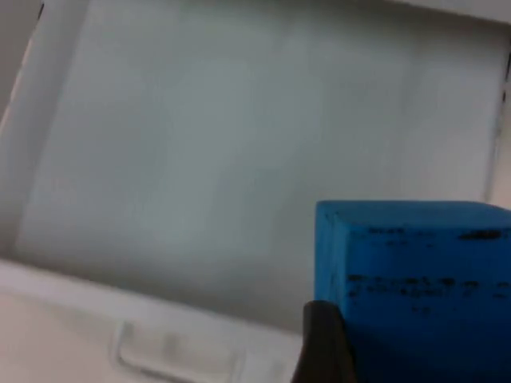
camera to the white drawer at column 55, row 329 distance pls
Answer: 11.1 inches.
